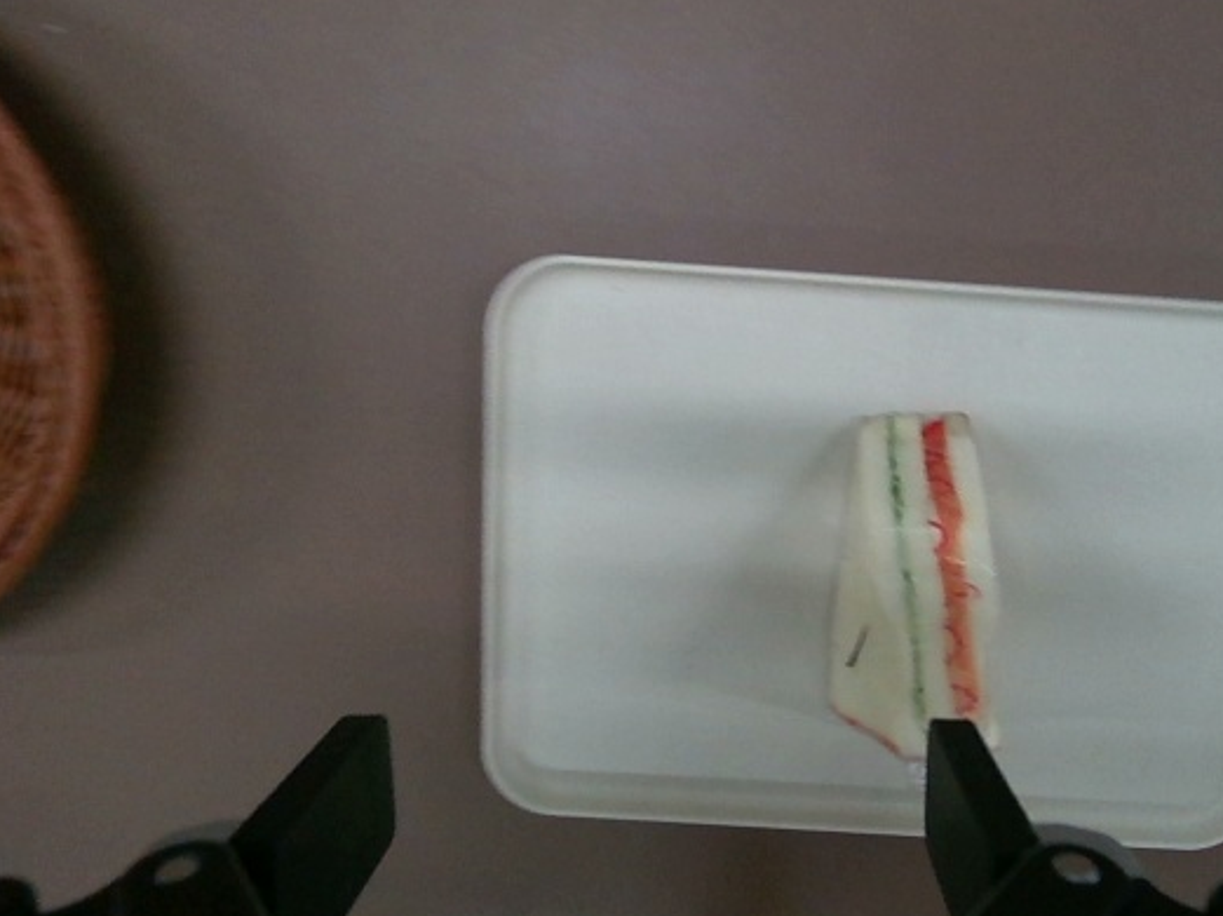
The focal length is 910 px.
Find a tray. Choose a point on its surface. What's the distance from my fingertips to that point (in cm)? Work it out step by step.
Where the fingertips would meet: at (666, 729), depth ~ 16.3 cm
Tray: at (634, 499), depth ~ 41.1 cm
Forward = object depth - fingertip depth = 41.1 - 16.3 = 24.8 cm
Right of the fingertips ~ -3.3 cm
Down from the fingertips ~ -2.5 cm
Total distance = sqrt(forward**2 + right**2 + down**2) = sqrt(24.8**2 + (-3.3)**2 + (-2.5)**2) = 25.1 cm
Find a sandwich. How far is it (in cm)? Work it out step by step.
Location: (914, 588)
Edges: (913, 416), (913, 762)
Apparent span = 762 - 416 = 346 px
True span ~ 14.4 cm
Distance from the camera = focal length * true span / apparent span = 910 * 14.4 / 346 = 37.9 cm
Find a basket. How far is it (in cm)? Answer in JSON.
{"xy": [24, 414], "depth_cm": 38.5}
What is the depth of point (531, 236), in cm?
38.9
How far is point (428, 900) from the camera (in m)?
0.457
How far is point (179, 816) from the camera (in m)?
0.447
